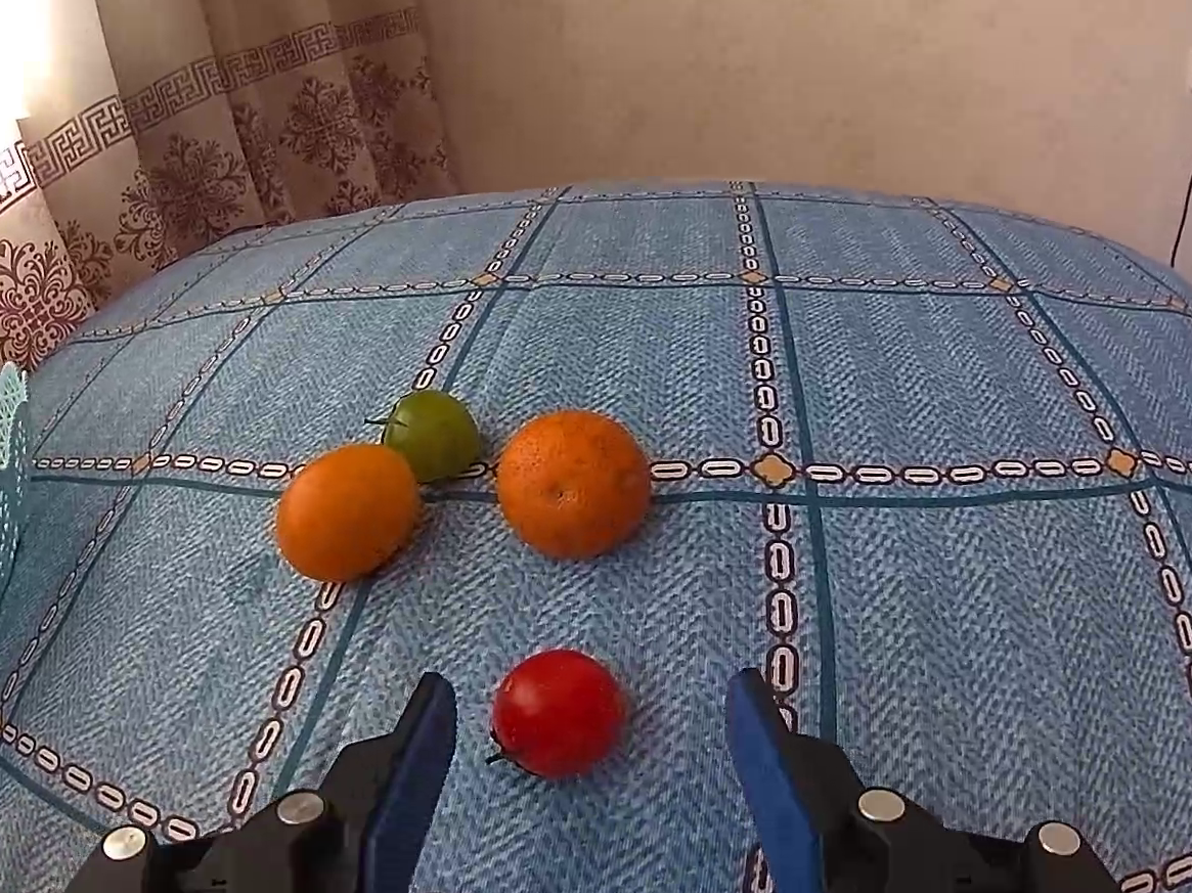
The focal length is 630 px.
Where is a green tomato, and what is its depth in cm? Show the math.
Pixel: (429, 428)
Edges: (401, 400), (465, 468)
Size in pixels = √((465 - 401)² + (468 - 400)²) = 93 px
Real size ≈ 2.9 cm
Distance from the camera = focal length × real size / size in pixels = 630 × 2.9 / 93 = 19.6 cm
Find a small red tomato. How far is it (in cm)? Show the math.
Pixel: (559, 705)
Edges: (492, 713), (624, 713)
Size in pixels = 624 - 492 = 132 px
Real size ≈ 2.7 cm
Distance from the camera = focal length × real size / size in pixels = 630 × 2.7 / 132 = 12.9 cm
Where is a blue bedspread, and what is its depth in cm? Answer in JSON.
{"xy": [1019, 529], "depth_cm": 15.4}
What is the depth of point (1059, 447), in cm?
16.8
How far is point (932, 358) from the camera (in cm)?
20.8
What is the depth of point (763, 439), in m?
0.19
